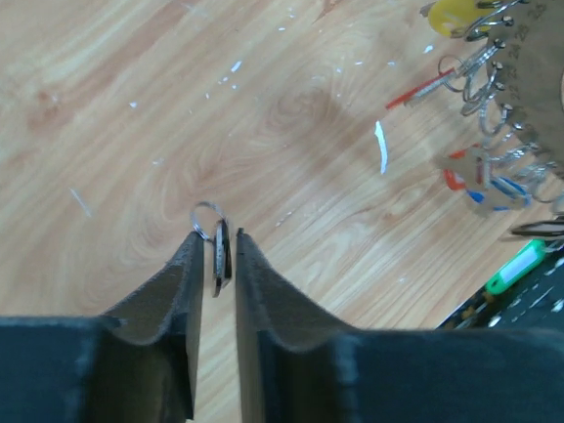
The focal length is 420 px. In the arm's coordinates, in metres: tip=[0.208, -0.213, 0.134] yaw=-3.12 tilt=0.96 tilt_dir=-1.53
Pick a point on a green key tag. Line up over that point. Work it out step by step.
Green key tag: pixel (531, 254)
Where the gripper would land: (224, 233)
Offset right in the image ≈ 0.202 m
Offset up in the image ≈ -0.011 m
Image right, in the arm's axes = (cos(yaw), sin(yaw)) = (cos(-3.12), sin(-3.12)) = (-1.000, -0.022)
Image up, in the arm's axes = (-sin(yaw), cos(yaw)) = (0.022, -1.000)
Move = offset right × image right + offset up × image up = 0.202 × (-1.000, -0.022) + (-0.011) × (0.022, -1.000) = (-0.202, 0.007) m
Target = tip + move = (0.208, -0.213) + (-0.202, 0.007) = (0.006, -0.206) m
Length of the move = √((-0.202)² + 0.007²) = 0.202 m
Lined up to begin with (within 0.02 m)? 0.202 ≥ 0.02, so no
